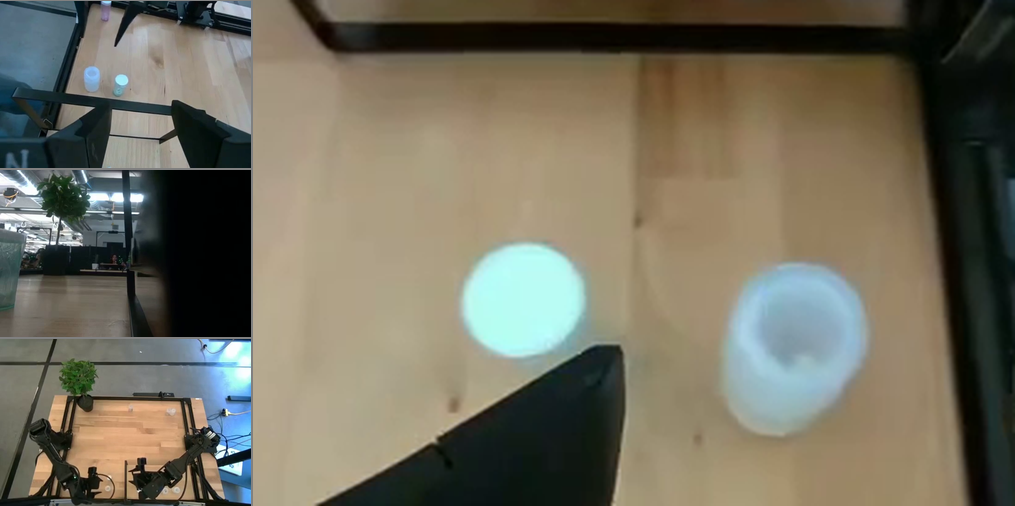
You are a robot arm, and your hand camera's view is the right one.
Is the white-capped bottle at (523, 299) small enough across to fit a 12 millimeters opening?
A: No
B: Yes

A: No

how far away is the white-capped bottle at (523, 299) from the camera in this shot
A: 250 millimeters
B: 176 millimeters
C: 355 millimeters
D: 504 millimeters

B: 176 millimeters

